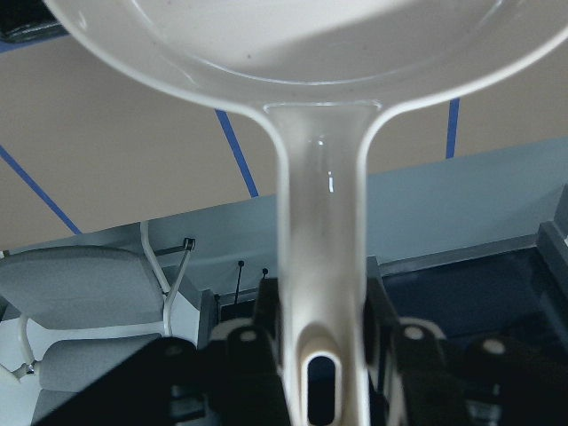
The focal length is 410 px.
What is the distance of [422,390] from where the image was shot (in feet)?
0.280

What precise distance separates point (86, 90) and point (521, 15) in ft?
1.210

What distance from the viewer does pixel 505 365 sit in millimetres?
97

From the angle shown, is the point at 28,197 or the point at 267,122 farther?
the point at 28,197

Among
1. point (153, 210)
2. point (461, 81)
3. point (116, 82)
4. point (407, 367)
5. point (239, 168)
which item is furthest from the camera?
point (153, 210)

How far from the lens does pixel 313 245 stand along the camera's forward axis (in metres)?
0.147

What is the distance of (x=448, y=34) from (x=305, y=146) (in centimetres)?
8.2

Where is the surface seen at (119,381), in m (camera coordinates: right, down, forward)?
(-0.038, 0.038, 0.092)

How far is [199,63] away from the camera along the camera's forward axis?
6.71 inches

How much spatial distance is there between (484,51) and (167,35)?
0.408ft

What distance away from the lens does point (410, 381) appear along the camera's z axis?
0.088 metres

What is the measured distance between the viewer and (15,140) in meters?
0.424

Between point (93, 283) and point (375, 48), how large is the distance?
120.8 centimetres

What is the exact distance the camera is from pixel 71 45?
14.27 inches

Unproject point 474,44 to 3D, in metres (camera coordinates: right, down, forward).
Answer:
(0.075, -0.067, 0.164)

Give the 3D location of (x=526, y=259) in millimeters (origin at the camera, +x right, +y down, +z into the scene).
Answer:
(1097, 218, 1882)

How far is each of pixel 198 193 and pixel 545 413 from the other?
0.440m

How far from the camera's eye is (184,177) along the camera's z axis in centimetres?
47.3

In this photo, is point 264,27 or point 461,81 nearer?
point 461,81

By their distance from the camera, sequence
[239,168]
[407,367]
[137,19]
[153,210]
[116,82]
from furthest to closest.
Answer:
1. [153,210]
2. [239,168]
3. [116,82]
4. [137,19]
5. [407,367]

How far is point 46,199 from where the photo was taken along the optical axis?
1.583ft

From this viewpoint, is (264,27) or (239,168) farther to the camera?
(239,168)

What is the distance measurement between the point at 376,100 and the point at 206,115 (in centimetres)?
30.1
